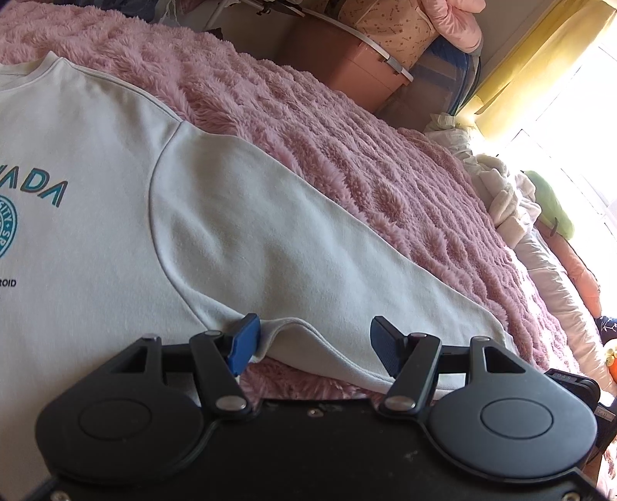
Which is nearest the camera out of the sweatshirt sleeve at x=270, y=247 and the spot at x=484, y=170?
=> sweatshirt sleeve at x=270, y=247
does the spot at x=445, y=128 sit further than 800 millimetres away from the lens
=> Yes
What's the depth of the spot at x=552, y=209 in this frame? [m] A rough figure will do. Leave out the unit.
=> 1.03
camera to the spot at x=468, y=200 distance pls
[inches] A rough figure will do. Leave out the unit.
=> 33
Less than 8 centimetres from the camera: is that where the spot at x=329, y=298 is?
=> No
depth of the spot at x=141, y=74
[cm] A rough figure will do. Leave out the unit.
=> 21
